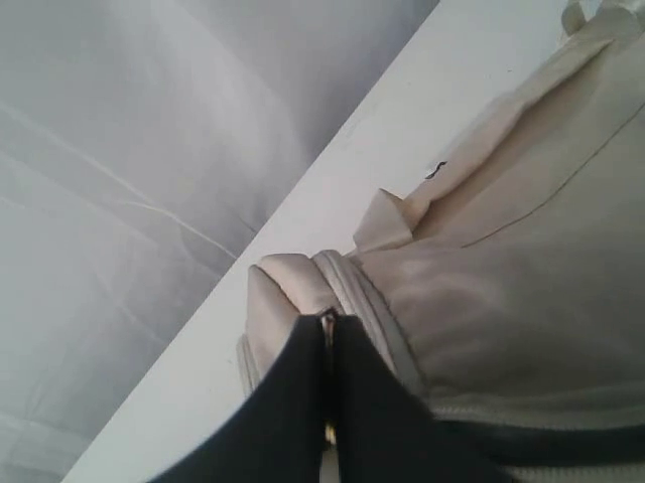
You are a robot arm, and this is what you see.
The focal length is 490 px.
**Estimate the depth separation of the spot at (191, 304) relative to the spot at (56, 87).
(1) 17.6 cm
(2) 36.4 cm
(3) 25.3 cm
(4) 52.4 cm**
1

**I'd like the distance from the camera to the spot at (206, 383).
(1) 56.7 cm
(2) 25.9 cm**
1

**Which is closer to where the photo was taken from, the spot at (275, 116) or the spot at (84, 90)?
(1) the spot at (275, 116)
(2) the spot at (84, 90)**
2

